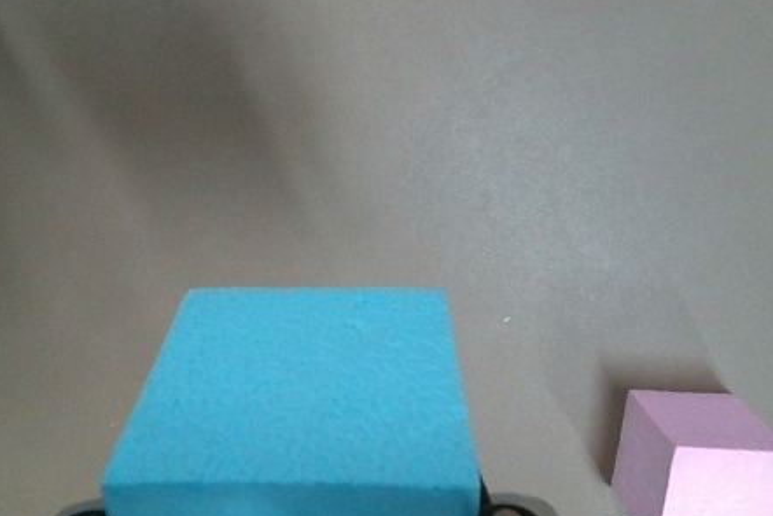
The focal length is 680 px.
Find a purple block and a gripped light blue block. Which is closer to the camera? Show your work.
Purple block: pixel (703, 469), depth ≈ 31.9 cm
Gripped light blue block: pixel (292, 478), depth ≈ 10.5 cm
Depths: 10.5 < 31.9
Closer: gripped light blue block
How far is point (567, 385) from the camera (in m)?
0.371
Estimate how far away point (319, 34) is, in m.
0.331
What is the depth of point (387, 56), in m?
0.333
